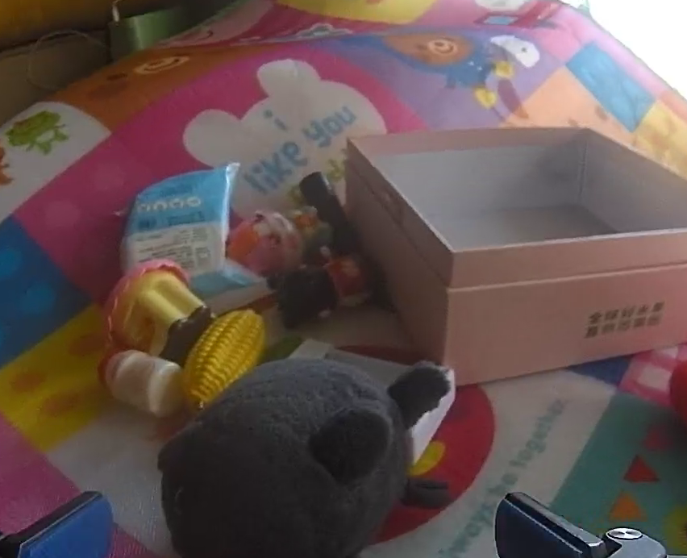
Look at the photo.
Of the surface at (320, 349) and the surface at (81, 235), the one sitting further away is the surface at (81, 235).
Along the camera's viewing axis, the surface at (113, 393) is 0.27 m out.
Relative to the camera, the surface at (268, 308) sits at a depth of 0.35 m.
